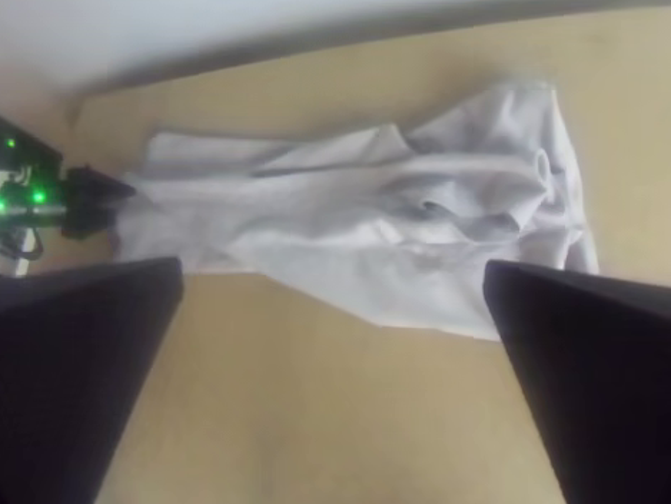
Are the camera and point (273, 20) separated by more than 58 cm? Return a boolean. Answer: true
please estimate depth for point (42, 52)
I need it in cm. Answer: 97.2 cm
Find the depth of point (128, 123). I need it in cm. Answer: 77.1 cm
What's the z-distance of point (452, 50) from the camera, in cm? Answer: 51.9 cm
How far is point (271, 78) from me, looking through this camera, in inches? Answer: 25.2 in
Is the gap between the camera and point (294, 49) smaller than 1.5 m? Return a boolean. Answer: true
